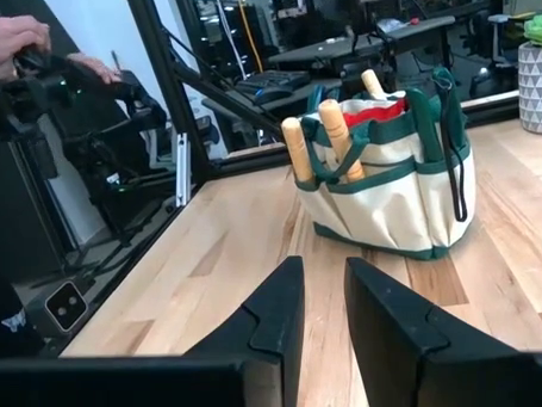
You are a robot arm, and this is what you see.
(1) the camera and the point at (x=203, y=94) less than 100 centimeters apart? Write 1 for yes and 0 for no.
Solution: 1
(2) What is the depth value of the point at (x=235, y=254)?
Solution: About 50.5 centimeters from the camera.
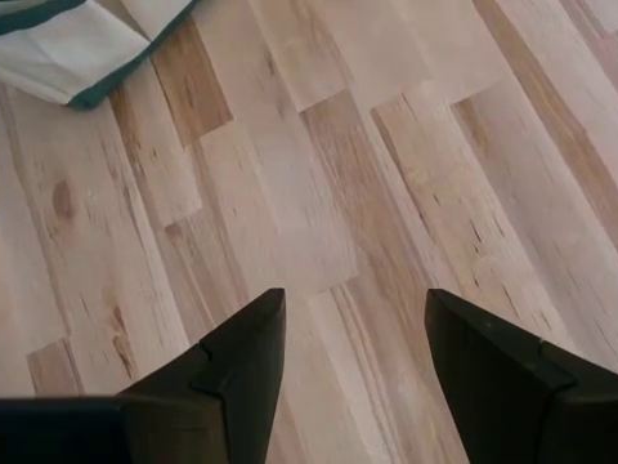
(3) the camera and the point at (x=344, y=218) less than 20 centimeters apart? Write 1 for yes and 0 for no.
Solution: 0
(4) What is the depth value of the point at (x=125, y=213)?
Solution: About 31.8 centimeters from the camera.
